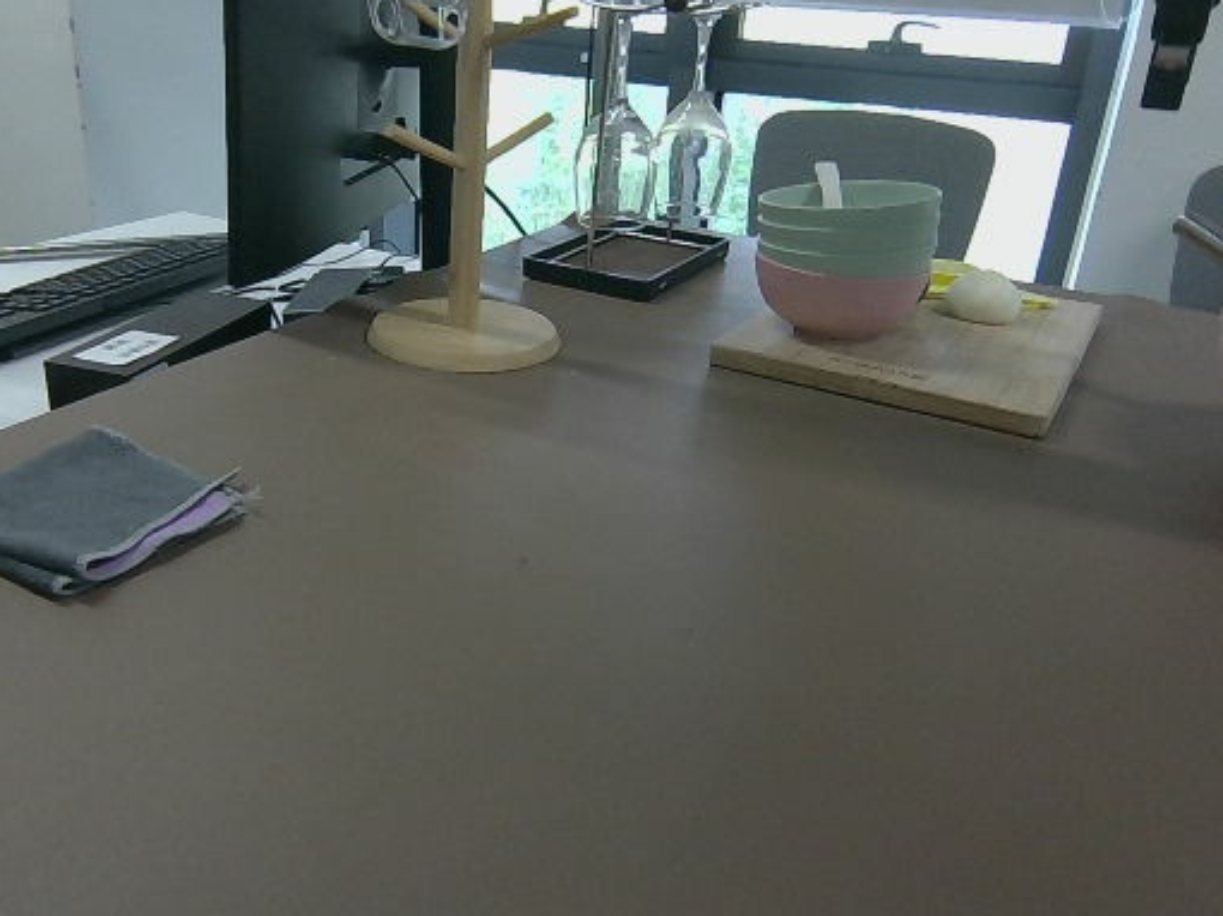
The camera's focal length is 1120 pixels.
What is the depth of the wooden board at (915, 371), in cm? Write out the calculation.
Real size ~ 23.6 cm
Edges: (764, 374), (1078, 368)
Size in pixels = sqrt((1078 - 764)**2 + (374 - 368)**2) = 314 px
Depth = focal length * real size / size in pixels = 1120 * 23.6 / 314 = 84.2 cm
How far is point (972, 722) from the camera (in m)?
0.459
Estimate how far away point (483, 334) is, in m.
0.848
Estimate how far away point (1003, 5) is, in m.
2.089
